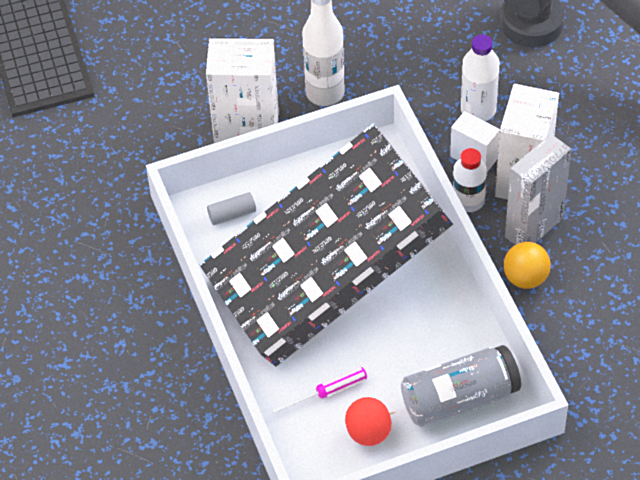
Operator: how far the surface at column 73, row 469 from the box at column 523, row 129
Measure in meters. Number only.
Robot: 0.79
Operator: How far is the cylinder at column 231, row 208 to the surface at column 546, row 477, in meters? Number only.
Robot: 0.62
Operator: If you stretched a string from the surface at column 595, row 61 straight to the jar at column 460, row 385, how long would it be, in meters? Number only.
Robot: 0.67
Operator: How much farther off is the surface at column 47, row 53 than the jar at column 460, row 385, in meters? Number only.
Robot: 0.43
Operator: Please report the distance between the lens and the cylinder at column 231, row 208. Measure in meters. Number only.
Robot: 3.00
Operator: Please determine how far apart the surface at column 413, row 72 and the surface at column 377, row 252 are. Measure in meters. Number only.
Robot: 0.46
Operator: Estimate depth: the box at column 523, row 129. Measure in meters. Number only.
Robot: 2.91
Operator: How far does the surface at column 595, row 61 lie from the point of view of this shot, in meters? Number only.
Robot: 3.18
